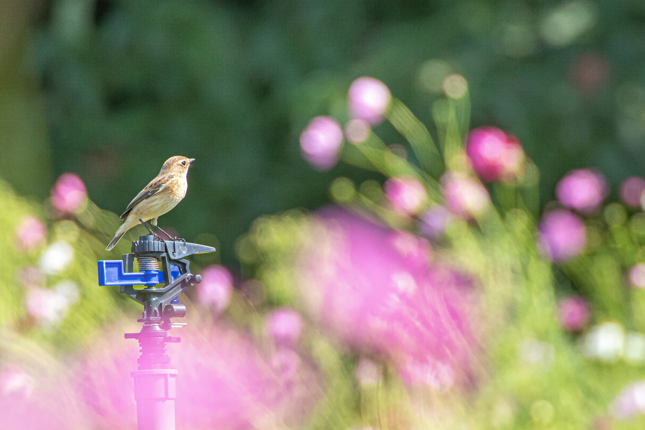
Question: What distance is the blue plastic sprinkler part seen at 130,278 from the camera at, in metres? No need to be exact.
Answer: The camera is 1.10 metres from the blue plastic sprinkler part seen at 130,278.

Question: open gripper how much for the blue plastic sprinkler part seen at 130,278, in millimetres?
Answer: Maybe 28 millimetres.

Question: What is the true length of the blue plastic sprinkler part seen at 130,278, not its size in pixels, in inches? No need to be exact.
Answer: 4 inches end to end.

